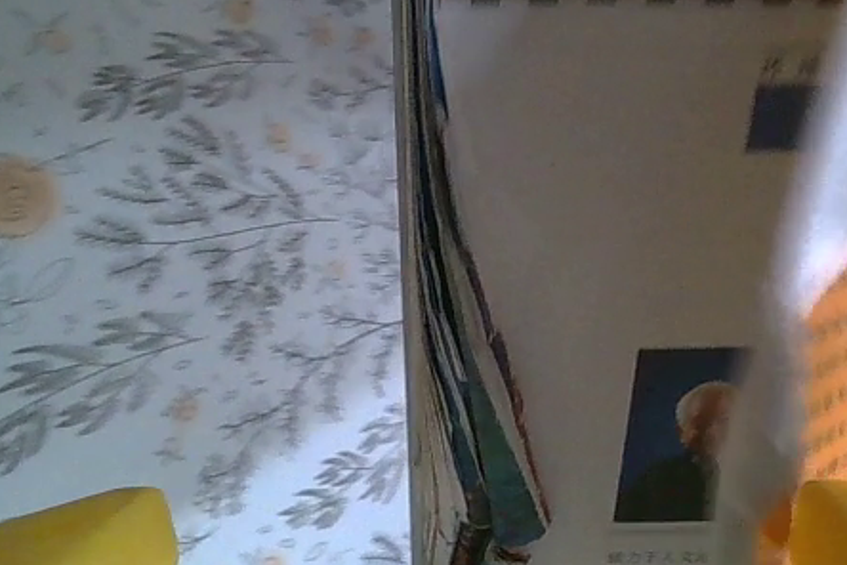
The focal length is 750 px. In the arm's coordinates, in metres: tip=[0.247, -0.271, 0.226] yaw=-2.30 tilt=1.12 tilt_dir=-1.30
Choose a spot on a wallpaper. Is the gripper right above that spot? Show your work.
Wallpaper: pixel (124, 216)
Where the gripper would land: (482, 517)
Error right in the picture ≈ 0.024 m (measured in the arm's xy plane; from this camera angle, the point appears left of the landing spot)
Error up in the picture ≈ 0.118 m
Picture right, in the arm's axes = (cos(yaw), sin(yaw)) = (cos(-2.30), sin(-2.30)) = (-0.666, -0.746)
Picture up, in the arm's axes = (-sin(yaw), cos(yaw)) = (0.746, -0.666)
Move = error right * picture right + error up * picture up = 0.024 * (-0.666, -0.746) + 0.118 * (0.746, -0.666) = (0.072, -0.096) m
Target = tip + move = (0.247, -0.271) + (0.072, -0.096) = (0.319, -0.367) m
Length of the move = sqrt(0.072^2 + (-0.096)^2) = 0.120 m
Lined up (within 0.02 m)? 0.120 >= 0.02, so no
